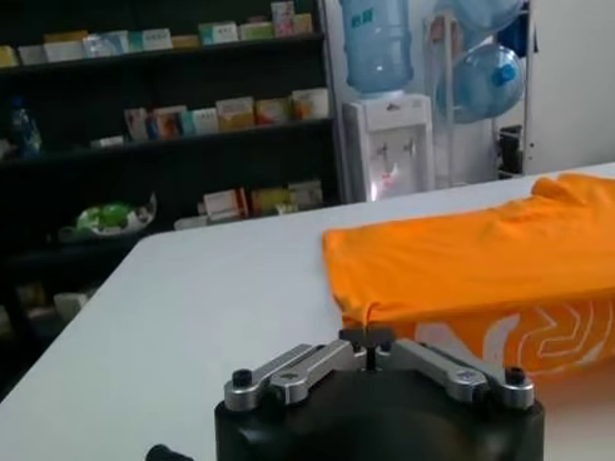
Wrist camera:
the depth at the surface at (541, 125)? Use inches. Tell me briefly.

Measured from the camera, the surface at (541, 125) is 78.7 inches away.

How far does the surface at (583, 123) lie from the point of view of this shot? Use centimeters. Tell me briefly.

The camera is separated from the surface at (583, 123) by 201.0 centimeters.

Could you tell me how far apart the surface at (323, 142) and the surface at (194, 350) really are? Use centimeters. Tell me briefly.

The surface at (323, 142) and the surface at (194, 350) are 161.3 centimeters apart.

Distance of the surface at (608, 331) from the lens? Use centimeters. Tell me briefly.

Looking through the camera, the surface at (608, 331) is about 25.3 centimeters away.

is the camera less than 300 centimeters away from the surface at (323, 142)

yes

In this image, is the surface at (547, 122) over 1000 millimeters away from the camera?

yes

